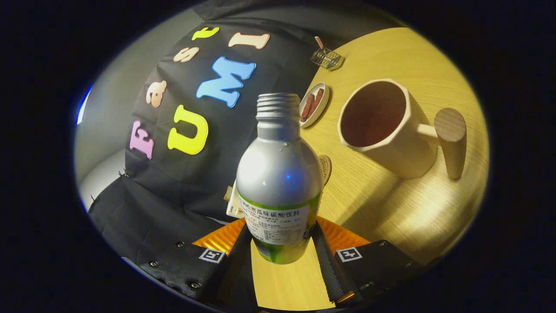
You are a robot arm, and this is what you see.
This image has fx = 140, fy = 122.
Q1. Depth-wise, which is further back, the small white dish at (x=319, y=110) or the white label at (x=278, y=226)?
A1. The farther one is the small white dish.

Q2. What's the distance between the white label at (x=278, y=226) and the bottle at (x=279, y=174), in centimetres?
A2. My estimate is 4.5cm.

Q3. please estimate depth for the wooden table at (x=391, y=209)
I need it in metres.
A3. The camera is 0.146m from the wooden table at (x=391, y=209).

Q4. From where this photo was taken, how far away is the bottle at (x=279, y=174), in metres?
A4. 0.080m.

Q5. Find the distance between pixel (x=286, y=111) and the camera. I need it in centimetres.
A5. It's roughly 8.0cm from the lens.

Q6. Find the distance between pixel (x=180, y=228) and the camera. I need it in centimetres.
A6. Close to 63.6cm.

